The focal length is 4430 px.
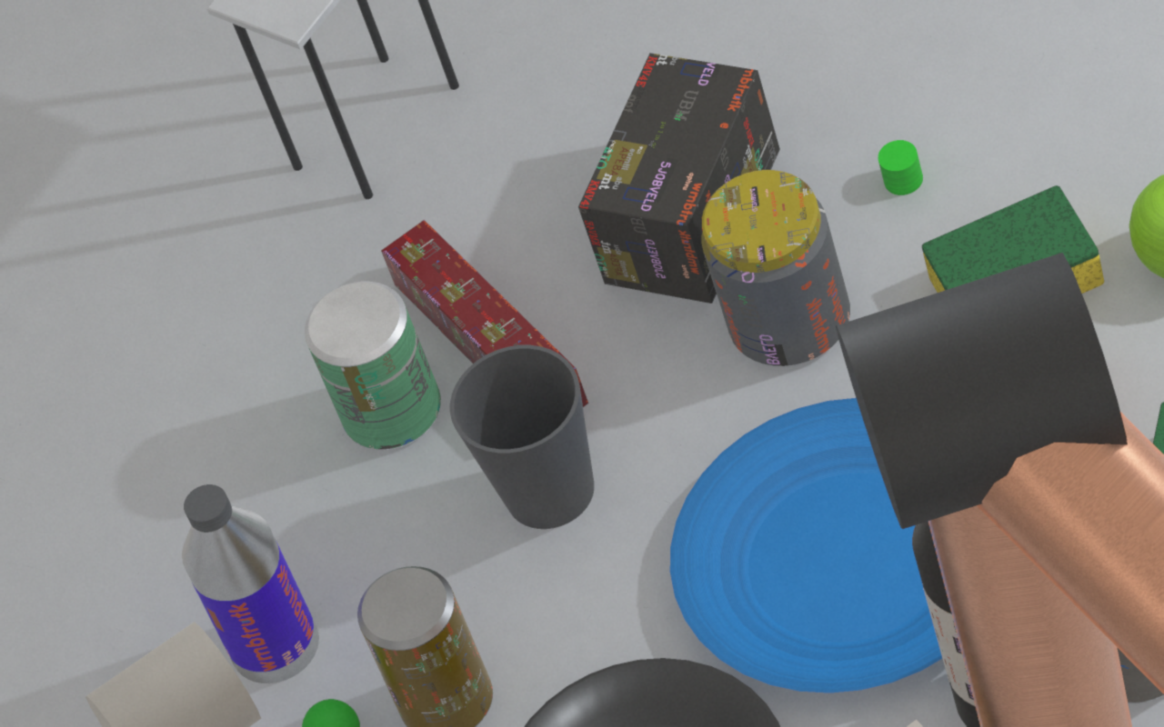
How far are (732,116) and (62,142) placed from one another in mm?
567

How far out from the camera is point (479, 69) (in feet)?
11.044

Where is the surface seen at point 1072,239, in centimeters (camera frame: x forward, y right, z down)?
(309.7, 34.3, -8.7)

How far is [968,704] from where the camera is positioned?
2.891 meters

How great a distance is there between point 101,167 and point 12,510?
0.318 meters

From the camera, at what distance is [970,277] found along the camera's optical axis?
309.6cm

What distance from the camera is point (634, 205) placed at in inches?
123.28

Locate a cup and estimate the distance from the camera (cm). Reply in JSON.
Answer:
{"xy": [527, 433], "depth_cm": 311.0}

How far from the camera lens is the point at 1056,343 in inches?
85.75

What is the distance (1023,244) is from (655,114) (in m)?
0.284

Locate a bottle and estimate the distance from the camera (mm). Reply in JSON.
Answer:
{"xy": [246, 588], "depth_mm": 2977}

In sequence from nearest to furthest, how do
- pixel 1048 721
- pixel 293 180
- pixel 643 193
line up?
pixel 1048 721, pixel 643 193, pixel 293 180

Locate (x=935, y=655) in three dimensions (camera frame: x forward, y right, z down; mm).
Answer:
(2938, 234, 194)

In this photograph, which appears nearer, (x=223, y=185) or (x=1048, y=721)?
(x=1048, y=721)

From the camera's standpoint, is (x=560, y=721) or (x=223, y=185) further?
(x=223, y=185)

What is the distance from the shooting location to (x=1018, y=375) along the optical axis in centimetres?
217.6

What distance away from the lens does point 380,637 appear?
9.572ft

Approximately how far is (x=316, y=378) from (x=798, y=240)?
39.8cm

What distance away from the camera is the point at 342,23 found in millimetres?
3426
